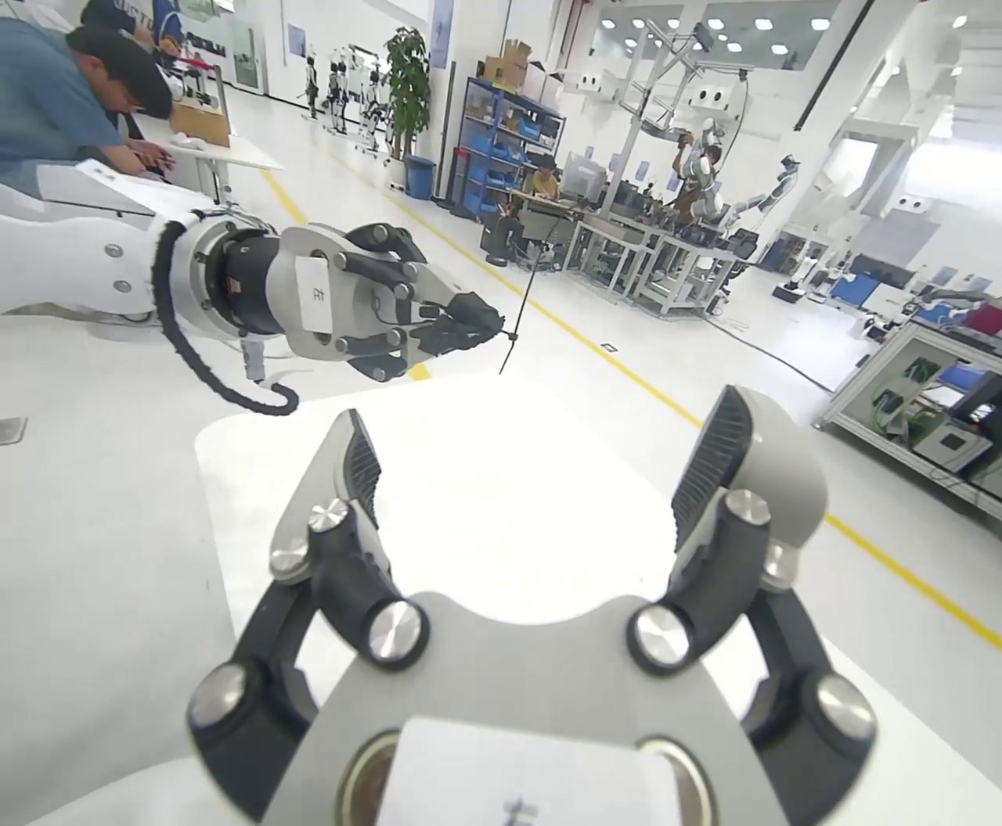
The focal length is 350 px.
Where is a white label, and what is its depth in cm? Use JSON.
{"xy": [311, 271], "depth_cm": 18.1}
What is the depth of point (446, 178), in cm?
484.6
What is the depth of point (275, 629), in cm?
6.7
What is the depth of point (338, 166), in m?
4.81
